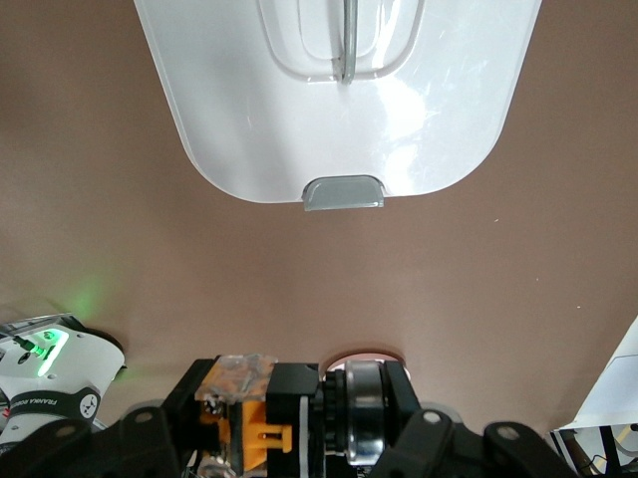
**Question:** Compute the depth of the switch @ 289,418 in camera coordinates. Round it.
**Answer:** 12 cm

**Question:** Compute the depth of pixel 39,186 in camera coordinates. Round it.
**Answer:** 48 cm

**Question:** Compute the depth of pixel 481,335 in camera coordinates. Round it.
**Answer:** 72 cm

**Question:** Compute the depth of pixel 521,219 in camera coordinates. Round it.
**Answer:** 53 cm

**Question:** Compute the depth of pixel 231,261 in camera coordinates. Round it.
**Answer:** 57 cm

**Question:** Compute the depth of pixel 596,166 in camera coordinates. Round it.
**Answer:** 48 cm

